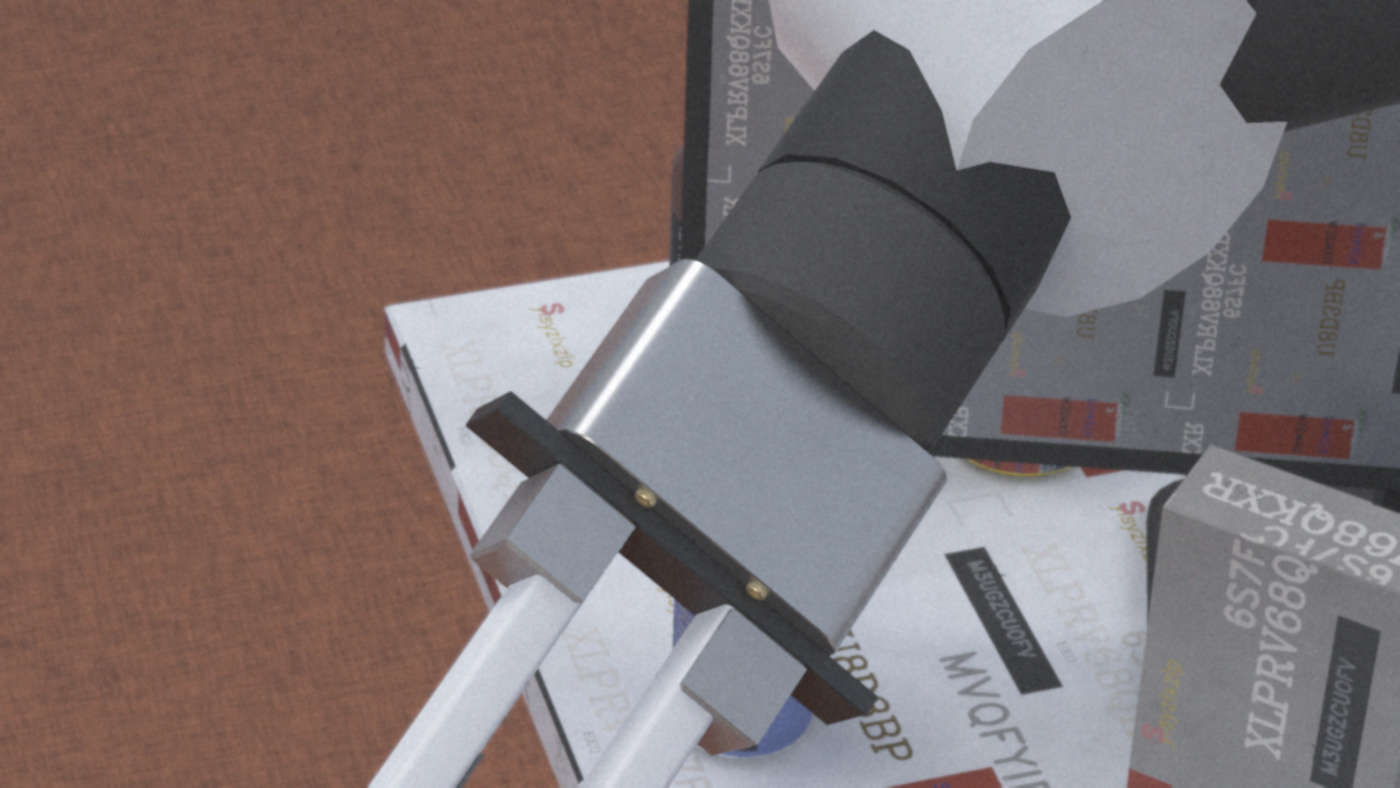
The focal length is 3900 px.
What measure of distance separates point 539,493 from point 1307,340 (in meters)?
0.595

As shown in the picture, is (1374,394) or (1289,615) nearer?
(1289,615)

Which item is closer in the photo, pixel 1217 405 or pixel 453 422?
pixel 1217 405

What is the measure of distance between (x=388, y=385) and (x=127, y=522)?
0.257 meters

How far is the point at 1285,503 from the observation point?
1.299 metres

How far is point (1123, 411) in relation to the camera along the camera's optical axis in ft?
4.721

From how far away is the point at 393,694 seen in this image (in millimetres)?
2821

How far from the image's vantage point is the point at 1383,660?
4.211 feet

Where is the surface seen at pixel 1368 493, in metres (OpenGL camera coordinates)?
(0.267, -0.040, -1.559)

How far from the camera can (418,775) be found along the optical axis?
0.853 meters

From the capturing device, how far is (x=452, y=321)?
165.2cm

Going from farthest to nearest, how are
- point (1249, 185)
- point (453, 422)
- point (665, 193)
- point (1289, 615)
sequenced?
point (665, 193), point (453, 422), point (1289, 615), point (1249, 185)

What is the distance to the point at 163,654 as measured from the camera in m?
2.848

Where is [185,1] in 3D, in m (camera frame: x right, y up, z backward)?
(-0.468, 0.357, -3.546)

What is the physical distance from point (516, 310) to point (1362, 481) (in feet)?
1.286

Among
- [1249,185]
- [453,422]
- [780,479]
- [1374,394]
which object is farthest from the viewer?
[453,422]

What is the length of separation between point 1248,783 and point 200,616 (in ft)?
5.367

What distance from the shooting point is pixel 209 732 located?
2.784 meters

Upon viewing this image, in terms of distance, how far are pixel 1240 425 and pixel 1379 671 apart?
0.173 m

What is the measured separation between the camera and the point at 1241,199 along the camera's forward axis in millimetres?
958

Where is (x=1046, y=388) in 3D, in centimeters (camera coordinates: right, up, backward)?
(12.8, 0.2, -143.5)

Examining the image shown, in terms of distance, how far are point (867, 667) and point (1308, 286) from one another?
228mm
